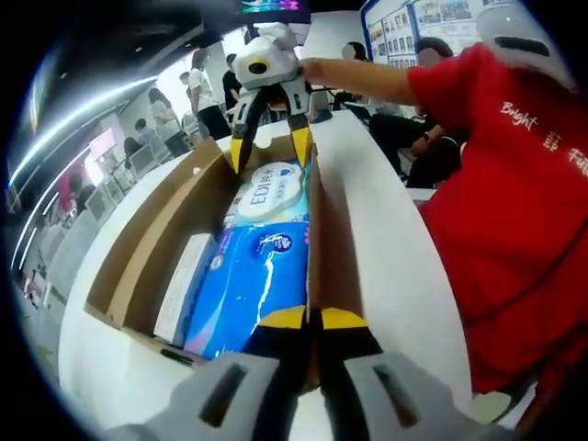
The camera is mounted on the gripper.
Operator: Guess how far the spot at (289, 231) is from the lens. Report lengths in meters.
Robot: 0.171 meters, roughly.
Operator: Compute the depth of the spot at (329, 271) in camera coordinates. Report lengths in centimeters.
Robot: 19.8 centimeters or so.
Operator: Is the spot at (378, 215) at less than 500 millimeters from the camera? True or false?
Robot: True
